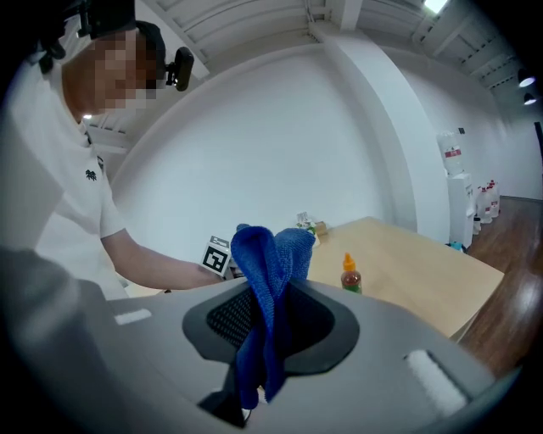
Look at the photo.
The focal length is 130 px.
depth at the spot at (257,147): 100.4 cm
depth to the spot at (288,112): 91.9 cm
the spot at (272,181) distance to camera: 103.0 cm
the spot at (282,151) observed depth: 98.0 cm
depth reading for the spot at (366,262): 44.3 cm
